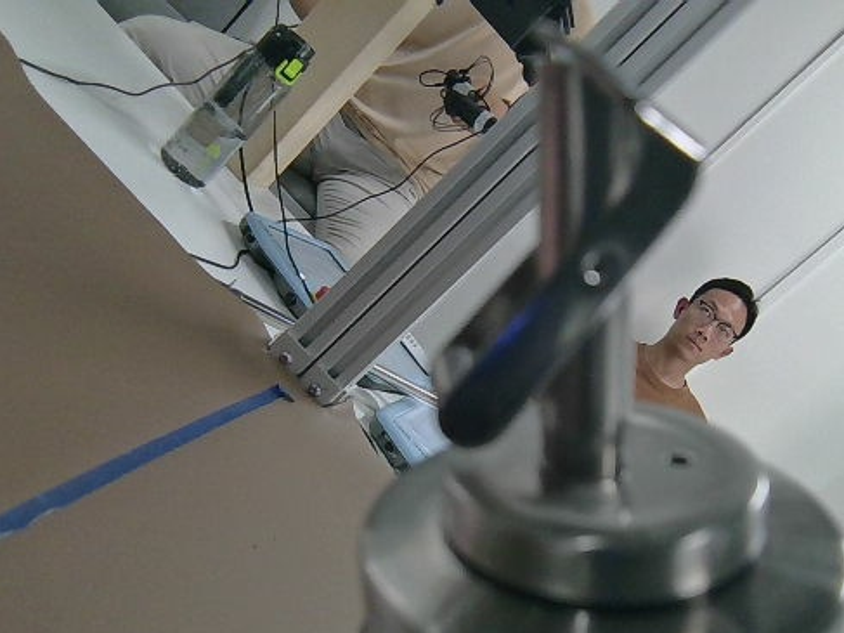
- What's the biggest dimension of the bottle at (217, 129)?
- Roughly 23.4cm.
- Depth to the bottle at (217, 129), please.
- It's roughly 101.8cm from the lens.
